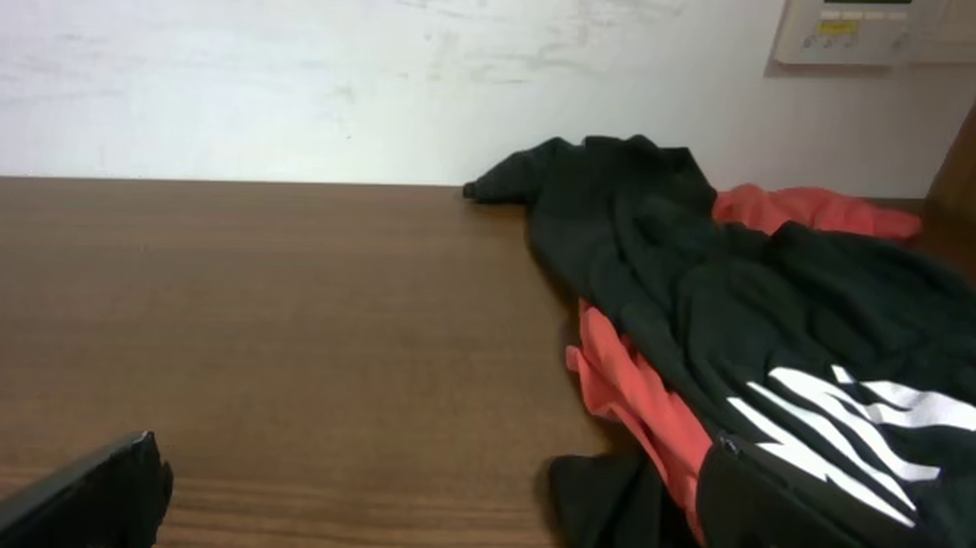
By how much should the gripper move forward to bring its tips level with the dark garment seen at x=820, y=341?
A) 8.7 in B) 5.5 in C) 21.7 in D) 13.7 in
=> A
Must the end effector translate rightward to align with the dark garment seen at x=820, y=341?
A) Yes B) No
=> A
